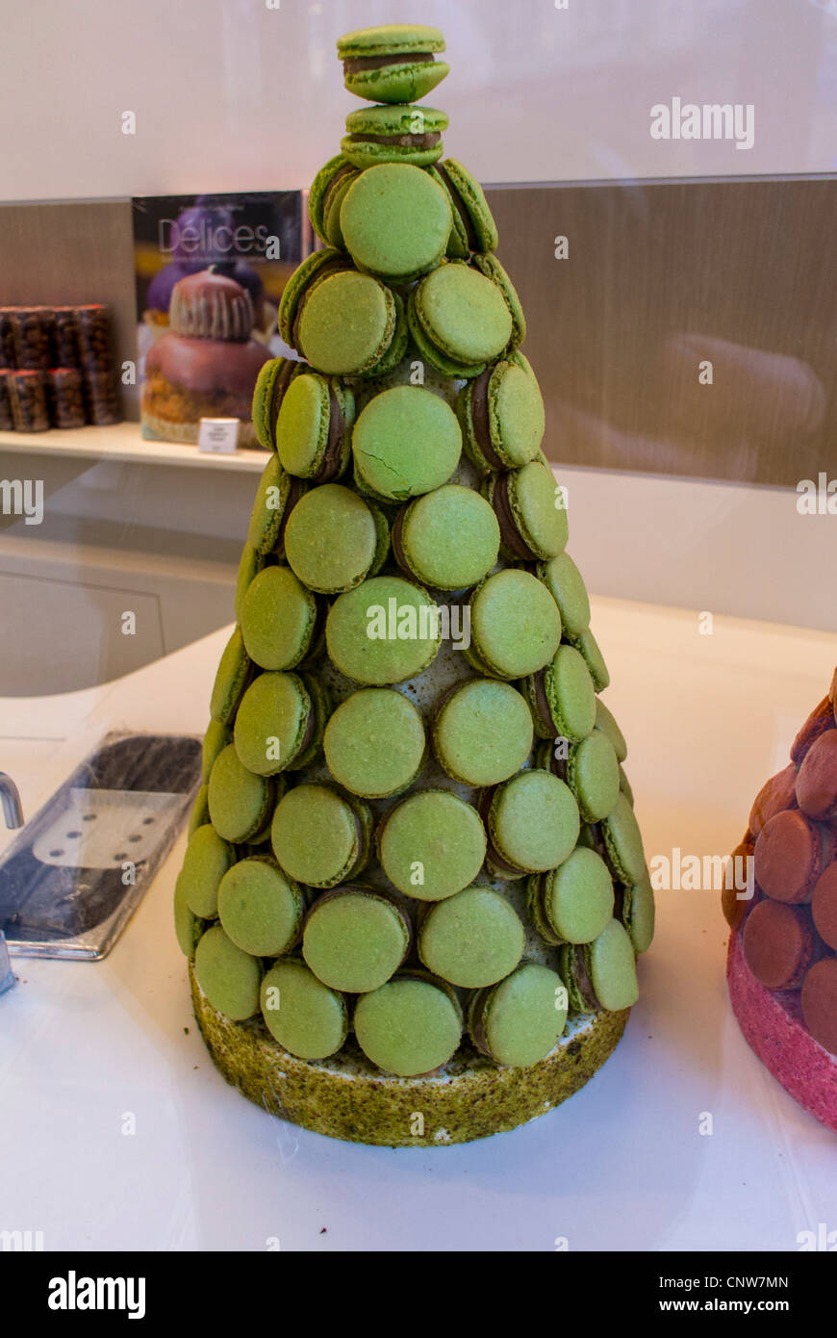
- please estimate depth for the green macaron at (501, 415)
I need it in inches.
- 22.7 in
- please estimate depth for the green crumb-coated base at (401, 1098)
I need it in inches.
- 25.1 in
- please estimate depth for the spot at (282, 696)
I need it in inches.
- 23.8 in
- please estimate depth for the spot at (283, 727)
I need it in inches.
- 23.7 in
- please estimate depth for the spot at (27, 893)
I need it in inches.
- 32.2 in
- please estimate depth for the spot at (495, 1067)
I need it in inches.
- 25.3 in
